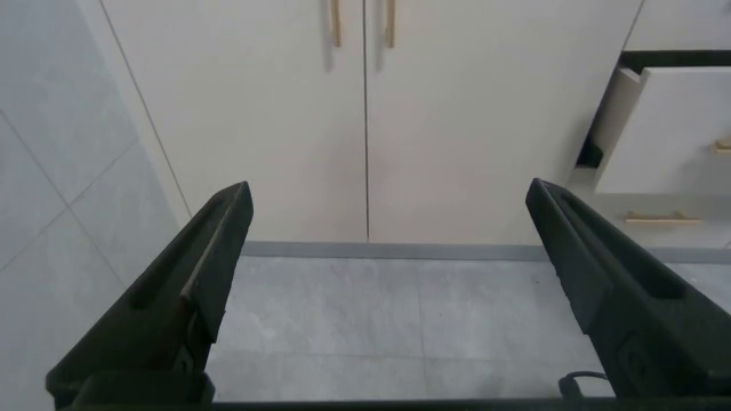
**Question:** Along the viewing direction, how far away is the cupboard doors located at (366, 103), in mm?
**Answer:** 669 mm.

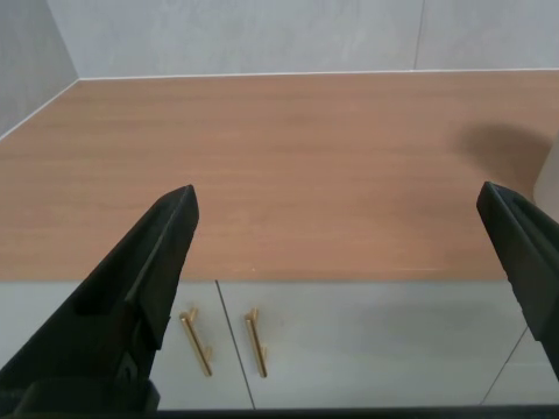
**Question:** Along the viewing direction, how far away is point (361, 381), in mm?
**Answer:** 613 mm.

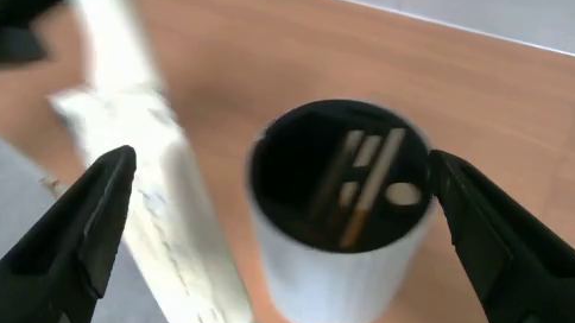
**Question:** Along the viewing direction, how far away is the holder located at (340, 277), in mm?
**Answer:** 273 mm.

